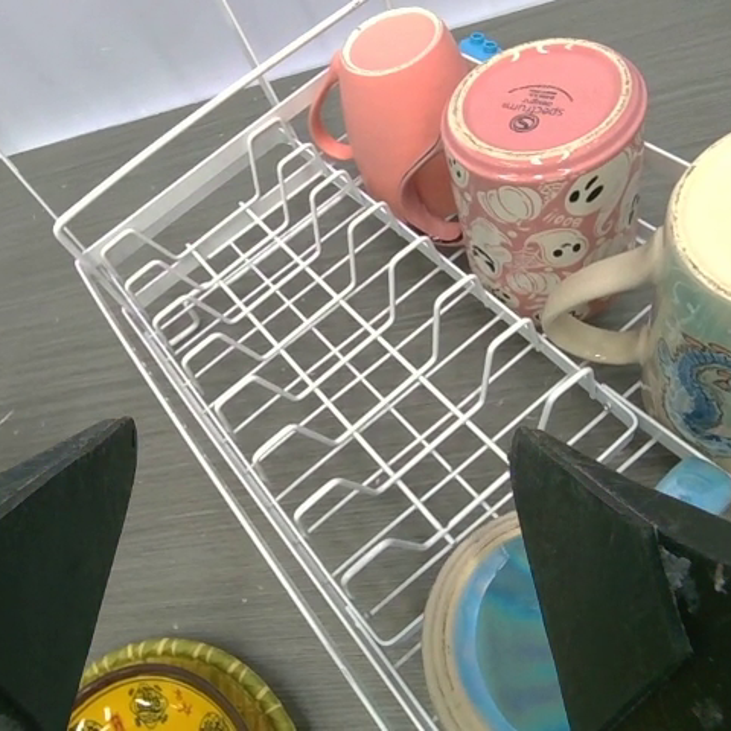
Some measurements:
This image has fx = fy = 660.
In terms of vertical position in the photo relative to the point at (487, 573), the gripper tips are further up.
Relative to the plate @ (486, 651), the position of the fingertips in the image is higher.
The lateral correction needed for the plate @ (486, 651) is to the right.
